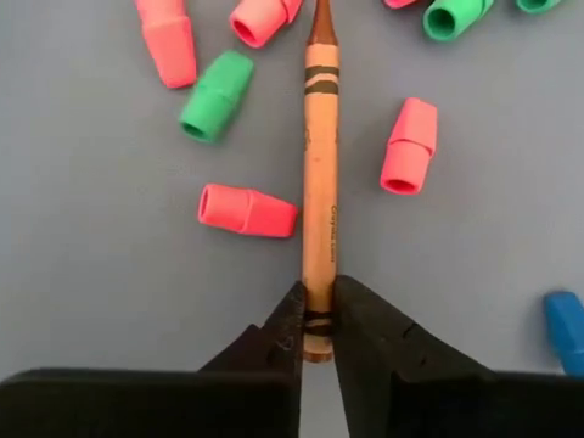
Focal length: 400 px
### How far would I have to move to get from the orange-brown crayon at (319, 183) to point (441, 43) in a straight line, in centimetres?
4.8

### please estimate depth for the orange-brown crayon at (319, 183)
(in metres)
0.099

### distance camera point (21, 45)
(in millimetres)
94

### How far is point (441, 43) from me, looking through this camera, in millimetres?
104

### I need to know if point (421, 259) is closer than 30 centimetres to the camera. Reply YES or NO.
YES

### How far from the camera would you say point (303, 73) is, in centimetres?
10.2

